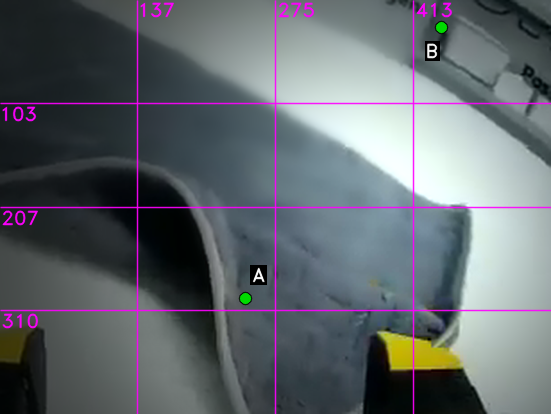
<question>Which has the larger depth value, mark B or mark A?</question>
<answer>mark B</answer>
